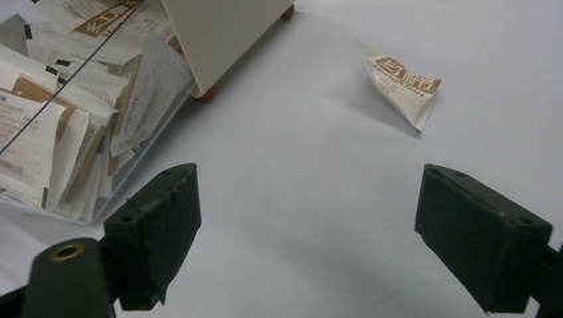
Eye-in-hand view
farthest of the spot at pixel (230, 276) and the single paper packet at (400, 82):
The single paper packet at (400, 82)
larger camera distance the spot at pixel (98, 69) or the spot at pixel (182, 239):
The spot at pixel (98, 69)
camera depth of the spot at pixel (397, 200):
147 mm
